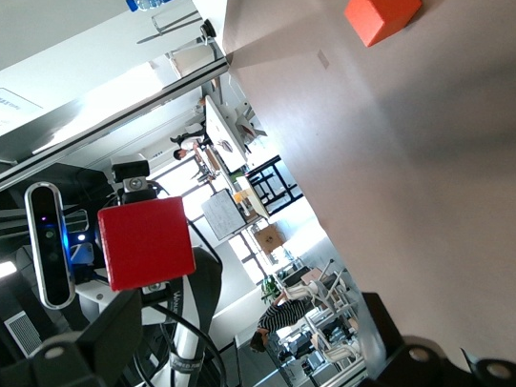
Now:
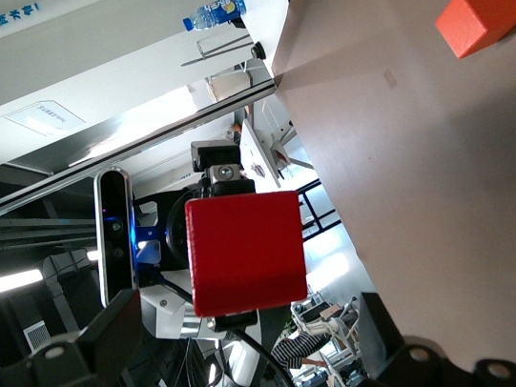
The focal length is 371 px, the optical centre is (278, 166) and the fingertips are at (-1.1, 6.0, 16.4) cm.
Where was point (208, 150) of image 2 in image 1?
[122, 166]
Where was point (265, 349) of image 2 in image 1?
[197, 326]
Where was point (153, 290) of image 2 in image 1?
[88, 285]
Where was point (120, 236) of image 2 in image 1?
[54, 242]
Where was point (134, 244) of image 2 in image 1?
[67, 248]
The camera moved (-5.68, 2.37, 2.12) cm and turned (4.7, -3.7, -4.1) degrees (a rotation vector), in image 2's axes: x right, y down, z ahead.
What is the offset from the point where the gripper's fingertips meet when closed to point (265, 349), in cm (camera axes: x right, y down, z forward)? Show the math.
Same point in image 1: (197, 326)
Lens distortion: small
With the camera's turn undone = (197, 326) rotated by (-4.7, 3.7, 4.1) degrees = (207, 355)
Shift in x = 207 - 265 = -58 px
Pixels from centre = 207 - 278 = -71 px
Depth = (focal length · move right - pixels from centre · move ahead) / shift = (371 · (-5.68) - (-71) · 2.12) / (-58) = (-2107.28 - (-150.52)) / (-58) = -1956.76 / (-58) = 33.7 cm
Right of the camera = (x - centre x) · depth / focal length = (265 - 278) · 33.7 / 371 = -1.2 cm
Down from the camera = (y - centre y) · depth / focal length = (349 - 166) · 33.7 / 371 = 16.6 cm
From the fingertips = (right, down, depth) - fingertips = (-1.2, 16.6, 33.7) - (-1.1, 6.0, 16.4) = (-0.1, 10.6, 17.3) cm
Between the fingers? no
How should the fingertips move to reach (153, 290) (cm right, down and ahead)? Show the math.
Same point in image 1: (88, 285)
Lens distortion: small
With the camera's turn undone = (88, 285) rotated by (-4.7, 3.7, 4.1) degrees = (103, 302)
Shift in x = 103 - 153 = -50 px
Pixels from centre = 103 - 278 = -175 px
Depth = (focal length · move right - pixels from centre · move ahead) / shift = (371 · (-5.68) - (-175) · 2.12) / (-50) = (-2107.28 - (-371)) / (-50) = -1736.28 / (-50) = 34.7 cm
Right of the camera = (x - centre x) · depth / focal length = (153 - 278) · 34.7 / 371 = -11.7 cm
Down from the camera = (y - centre y) · depth / focal length = (290 - 166) · 34.7 / 371 = 11.6 cm
From the fingertips = (right, down, depth) - fingertips = (-11.7, 11.6, 34.7) - (-1.1, 6.0, 16.4) = (-10.6, 5.6, 18.3) cm
Between the fingers? no
